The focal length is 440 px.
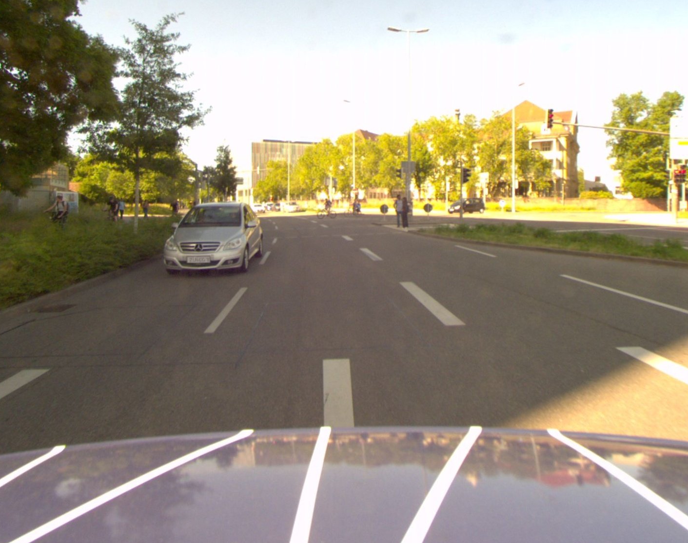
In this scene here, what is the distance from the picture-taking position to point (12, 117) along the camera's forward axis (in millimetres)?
13911

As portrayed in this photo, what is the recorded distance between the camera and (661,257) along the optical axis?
1049 cm

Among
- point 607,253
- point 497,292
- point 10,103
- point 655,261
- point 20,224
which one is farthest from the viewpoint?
point 20,224

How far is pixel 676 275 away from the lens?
8934mm

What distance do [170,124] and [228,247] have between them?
5.53 metres

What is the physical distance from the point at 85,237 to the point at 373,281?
22.6ft

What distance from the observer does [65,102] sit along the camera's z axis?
593 inches

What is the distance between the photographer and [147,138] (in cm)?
1164

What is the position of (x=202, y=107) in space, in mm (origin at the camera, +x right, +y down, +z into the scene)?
(-4762, -5456, 13990)

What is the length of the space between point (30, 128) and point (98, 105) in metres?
4.08

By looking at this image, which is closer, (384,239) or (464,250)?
(464,250)

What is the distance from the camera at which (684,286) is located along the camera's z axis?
7969mm

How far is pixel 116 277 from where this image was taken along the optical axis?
9.59m

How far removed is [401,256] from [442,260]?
1234mm

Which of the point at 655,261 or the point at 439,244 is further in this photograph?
the point at 439,244

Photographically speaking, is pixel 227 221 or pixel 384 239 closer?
pixel 227 221

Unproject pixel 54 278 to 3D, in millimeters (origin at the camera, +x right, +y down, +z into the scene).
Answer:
(-5089, 109, 7680)

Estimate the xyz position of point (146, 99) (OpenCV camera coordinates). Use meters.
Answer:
(-5.63, -4.88, 11.81)

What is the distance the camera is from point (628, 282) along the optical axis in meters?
8.42

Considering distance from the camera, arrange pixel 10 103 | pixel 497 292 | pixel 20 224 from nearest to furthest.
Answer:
pixel 497 292 < pixel 10 103 < pixel 20 224

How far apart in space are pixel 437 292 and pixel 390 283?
123 cm

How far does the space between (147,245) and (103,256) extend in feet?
8.91

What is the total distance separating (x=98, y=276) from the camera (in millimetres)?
9054
